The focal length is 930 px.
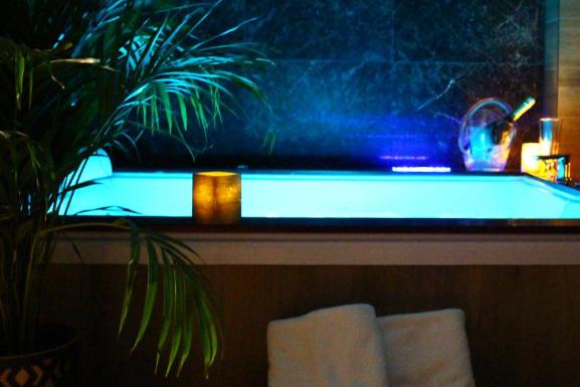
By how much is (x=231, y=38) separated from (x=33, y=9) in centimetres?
201

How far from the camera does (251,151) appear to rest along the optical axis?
13.2 ft

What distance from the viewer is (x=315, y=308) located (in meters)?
2.32

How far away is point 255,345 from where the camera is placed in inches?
91.9

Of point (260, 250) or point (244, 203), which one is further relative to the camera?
point (244, 203)

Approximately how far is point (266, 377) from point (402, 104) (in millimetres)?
1939

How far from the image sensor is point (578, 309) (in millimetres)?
2318

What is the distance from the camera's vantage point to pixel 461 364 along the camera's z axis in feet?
7.31

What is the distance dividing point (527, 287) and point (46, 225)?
1.17 metres

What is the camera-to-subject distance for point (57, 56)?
1.93 metres

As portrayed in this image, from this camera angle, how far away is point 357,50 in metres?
3.97

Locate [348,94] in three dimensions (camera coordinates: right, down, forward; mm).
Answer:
(252, -426, 3988)

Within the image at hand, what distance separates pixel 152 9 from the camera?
2.06 meters

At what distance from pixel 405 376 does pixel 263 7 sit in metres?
2.14

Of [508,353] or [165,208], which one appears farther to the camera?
[165,208]

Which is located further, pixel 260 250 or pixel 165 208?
pixel 165 208

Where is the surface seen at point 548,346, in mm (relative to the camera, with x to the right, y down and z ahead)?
(657, 389, 2336)

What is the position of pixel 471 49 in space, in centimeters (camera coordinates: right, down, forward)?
(80, -63, 400)

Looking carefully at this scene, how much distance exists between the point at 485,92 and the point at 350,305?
2.07m

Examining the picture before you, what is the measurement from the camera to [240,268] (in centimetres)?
231

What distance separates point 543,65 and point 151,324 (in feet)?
7.91
